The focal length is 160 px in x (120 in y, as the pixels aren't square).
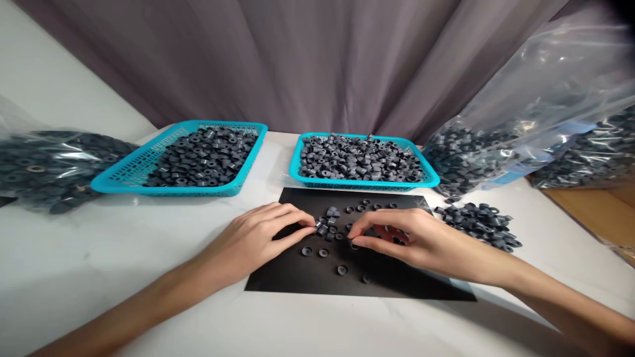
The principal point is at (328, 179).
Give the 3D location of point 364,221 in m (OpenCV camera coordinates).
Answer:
(0.041, 0.065, 0.182)

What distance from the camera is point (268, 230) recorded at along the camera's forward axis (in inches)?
6.72

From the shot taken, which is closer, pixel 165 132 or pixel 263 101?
pixel 165 132

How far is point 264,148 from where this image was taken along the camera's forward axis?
0.422m

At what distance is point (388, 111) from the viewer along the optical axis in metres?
0.401

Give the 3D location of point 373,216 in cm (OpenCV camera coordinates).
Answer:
(5.0, 5.5, 17.5)

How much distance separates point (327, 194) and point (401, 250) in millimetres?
190

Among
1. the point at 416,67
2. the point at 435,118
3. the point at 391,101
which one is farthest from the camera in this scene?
the point at 435,118

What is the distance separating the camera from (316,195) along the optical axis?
0.323 metres

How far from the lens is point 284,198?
306mm

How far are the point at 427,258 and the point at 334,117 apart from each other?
436 mm

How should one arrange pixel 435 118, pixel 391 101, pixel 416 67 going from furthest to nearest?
pixel 435 118, pixel 391 101, pixel 416 67

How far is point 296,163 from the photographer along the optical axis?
1.004 ft

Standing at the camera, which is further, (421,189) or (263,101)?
(263,101)

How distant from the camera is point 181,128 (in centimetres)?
37.6

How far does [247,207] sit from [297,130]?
331mm

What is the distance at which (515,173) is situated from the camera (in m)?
0.310

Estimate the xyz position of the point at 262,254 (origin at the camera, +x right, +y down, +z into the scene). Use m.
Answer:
(-0.073, 0.111, 0.174)

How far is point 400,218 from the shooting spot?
0.157m

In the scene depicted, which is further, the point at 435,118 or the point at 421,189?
the point at 435,118

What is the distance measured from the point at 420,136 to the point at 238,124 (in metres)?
0.526

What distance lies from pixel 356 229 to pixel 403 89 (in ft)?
1.306

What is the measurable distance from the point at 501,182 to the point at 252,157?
1.688 feet
